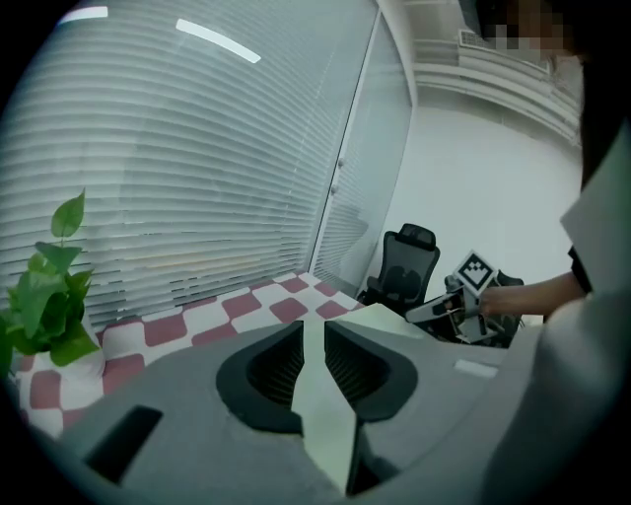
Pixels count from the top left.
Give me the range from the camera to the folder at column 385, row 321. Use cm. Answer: About 28.7 centimetres
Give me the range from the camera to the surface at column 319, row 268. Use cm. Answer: About 71.8 centimetres
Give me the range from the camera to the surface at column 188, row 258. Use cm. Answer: About 26.6 centimetres
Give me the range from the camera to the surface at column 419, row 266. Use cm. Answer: About 111.9 centimetres
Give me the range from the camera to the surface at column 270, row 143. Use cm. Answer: About 31.6 centimetres
